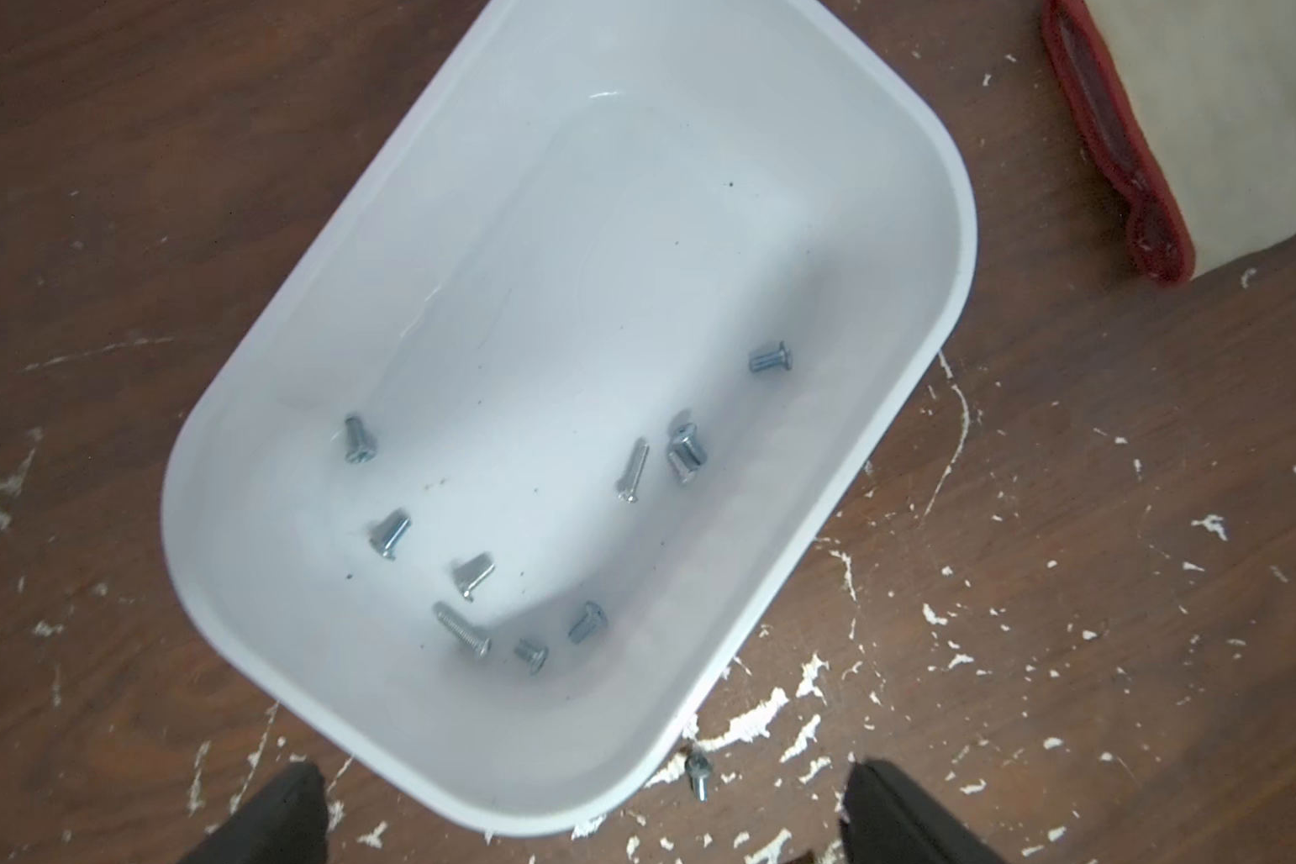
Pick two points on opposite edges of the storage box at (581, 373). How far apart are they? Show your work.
Real size: about 16.3 cm
Opposite edges: (340, 205), (814, 535)
Size in pixels = sqrt((814 - 340)^2 + (535 - 205)^2) = 578 px
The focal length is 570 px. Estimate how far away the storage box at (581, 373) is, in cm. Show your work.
Distance = focal length * real size / size in pixels = 570 * 16.3 / 578 = 16.1 cm
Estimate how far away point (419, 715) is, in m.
0.186
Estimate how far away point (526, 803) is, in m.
0.170
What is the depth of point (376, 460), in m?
0.219
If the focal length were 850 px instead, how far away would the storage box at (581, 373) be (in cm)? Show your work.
Distance = focal length * real size / size in pixels = 850 * 16.3 / 578 = 24.0 cm
